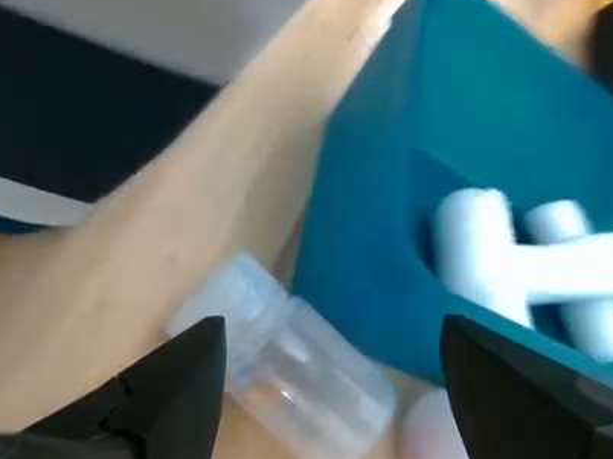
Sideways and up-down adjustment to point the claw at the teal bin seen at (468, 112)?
Right by 7.1 centimetres, up by 4.1 centimetres.
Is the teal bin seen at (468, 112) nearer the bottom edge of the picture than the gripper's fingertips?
No.
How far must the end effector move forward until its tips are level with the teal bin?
13.1 centimetres.
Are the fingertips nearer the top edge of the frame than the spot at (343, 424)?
Yes.
